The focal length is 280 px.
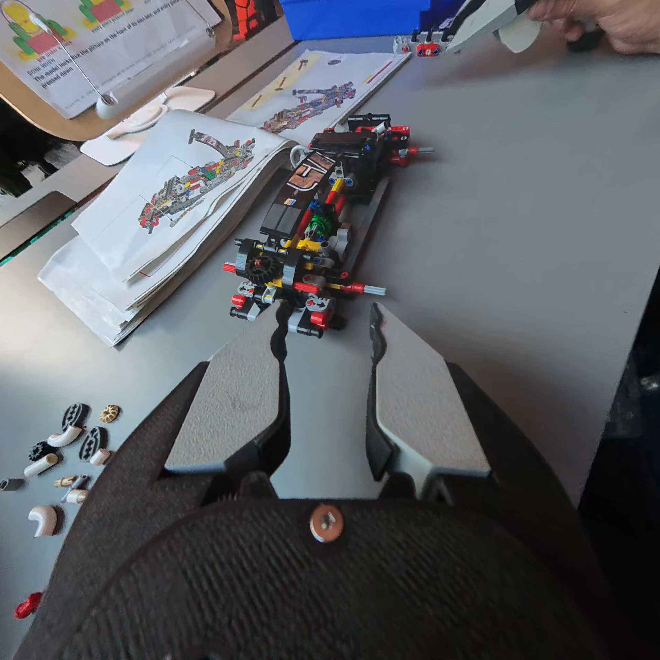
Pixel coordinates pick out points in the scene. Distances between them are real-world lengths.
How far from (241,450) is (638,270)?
24.4 cm

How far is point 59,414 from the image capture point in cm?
21.3

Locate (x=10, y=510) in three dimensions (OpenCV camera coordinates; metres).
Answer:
(-0.210, 0.119, 0.182)

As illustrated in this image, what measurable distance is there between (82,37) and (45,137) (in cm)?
211.9

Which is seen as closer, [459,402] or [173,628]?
[173,628]

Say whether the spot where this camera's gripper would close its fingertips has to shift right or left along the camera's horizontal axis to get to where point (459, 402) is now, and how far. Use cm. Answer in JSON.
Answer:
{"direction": "right", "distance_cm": 3.7}

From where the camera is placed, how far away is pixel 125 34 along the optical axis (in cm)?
35.4

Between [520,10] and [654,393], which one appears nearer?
[654,393]

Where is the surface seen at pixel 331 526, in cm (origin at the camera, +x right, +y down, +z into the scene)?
(0.0, 3.7, 5.2)

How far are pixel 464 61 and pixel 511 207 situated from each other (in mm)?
278

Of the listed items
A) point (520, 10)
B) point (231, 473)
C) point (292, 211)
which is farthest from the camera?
point (520, 10)

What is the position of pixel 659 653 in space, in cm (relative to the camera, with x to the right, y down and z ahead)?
(18.6, 18.2, 15.6)

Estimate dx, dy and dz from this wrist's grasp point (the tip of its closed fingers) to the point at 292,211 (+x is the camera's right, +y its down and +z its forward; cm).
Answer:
(-2.3, -5.9, 2.1)

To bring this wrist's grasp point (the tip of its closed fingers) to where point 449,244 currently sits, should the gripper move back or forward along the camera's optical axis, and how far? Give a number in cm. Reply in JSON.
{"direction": "forward", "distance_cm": 6.0}

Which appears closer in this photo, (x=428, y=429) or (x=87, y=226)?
(x=428, y=429)

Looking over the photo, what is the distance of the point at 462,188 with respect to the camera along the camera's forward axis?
0.785 feet

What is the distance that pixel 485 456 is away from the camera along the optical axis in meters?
0.065

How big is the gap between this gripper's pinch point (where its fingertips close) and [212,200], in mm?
203

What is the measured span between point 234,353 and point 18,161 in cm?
250.9

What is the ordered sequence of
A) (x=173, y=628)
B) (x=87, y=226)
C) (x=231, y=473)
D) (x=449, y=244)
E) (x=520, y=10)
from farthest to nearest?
(x=87, y=226) → (x=520, y=10) → (x=449, y=244) → (x=231, y=473) → (x=173, y=628)

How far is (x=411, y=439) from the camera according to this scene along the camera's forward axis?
6.8 centimetres

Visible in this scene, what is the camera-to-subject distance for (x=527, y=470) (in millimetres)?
62

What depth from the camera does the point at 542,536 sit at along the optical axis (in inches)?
2.04

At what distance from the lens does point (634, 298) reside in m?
0.163

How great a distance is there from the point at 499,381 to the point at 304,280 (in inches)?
5.17

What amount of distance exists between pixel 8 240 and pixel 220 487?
554mm

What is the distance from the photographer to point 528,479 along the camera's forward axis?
6.0cm
